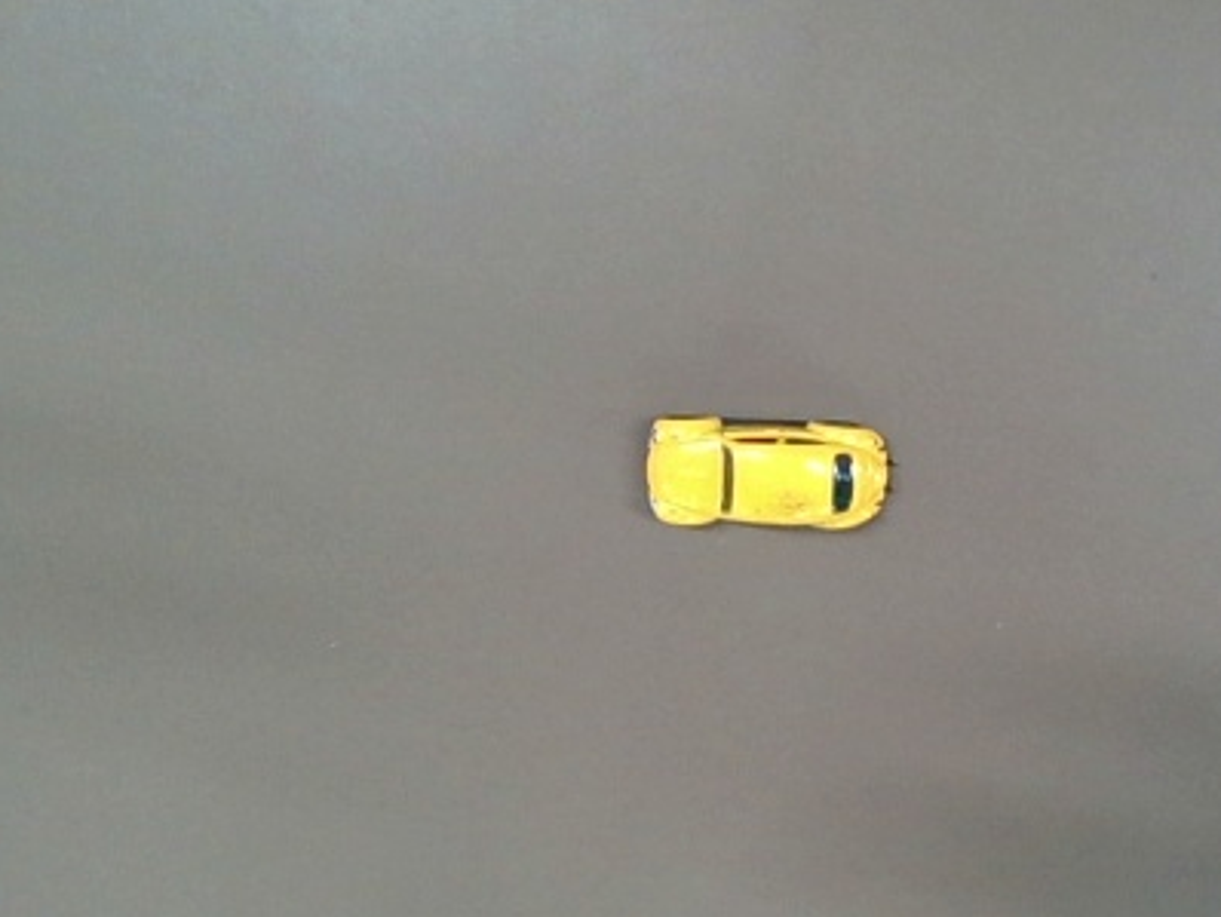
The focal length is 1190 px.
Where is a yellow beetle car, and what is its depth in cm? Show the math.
Pixel: (820, 476)
Opposite edges: (648, 470), (887, 476)
Apparent size = √((887 - 648)² + (476 - 470)²) = 239 px
Real size ≈ 10.4 cm
Depth = focal length × real size / apparent size = 1190 × 10.4 / 239 = 51.8 cm
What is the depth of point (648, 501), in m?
0.552
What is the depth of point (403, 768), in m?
0.584
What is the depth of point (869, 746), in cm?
57.1
